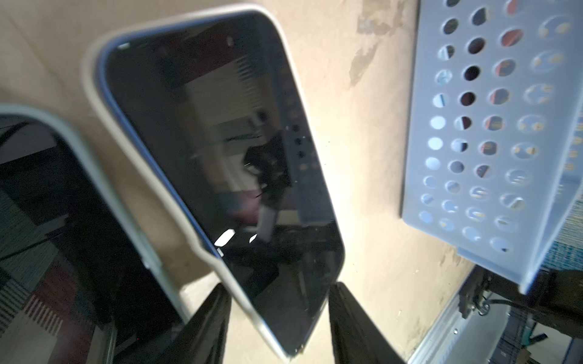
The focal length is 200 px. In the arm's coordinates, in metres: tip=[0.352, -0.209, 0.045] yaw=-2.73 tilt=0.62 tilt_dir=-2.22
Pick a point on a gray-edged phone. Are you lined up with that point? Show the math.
Gray-edged phone: at (221, 158)
Going straight down, the gripper lands at: (273, 281)
Error right in the picture ~ -0.022 m
Error up in the picture ~ 0.059 m
Picture right, in the arm's axes = (cos(yaw), sin(yaw)) = (cos(-2.73), sin(-2.73)) = (-0.916, -0.400)
Picture up, in the arm's axes = (-sin(yaw), cos(yaw)) = (0.400, -0.916)
Move = error right * picture right + error up * picture up = -0.022 * (-0.916, -0.400) + 0.059 * (0.400, -0.916) = (0.044, -0.045) m
New position = tip + move = (0.352, -0.209) + (0.044, -0.045) = (0.396, -0.254) m
Distance to move = sqrt(0.044**2 + (-0.045)**2) = 0.063 m
Lined up (within 0.02 m)? 0.063 >= 0.02, so no
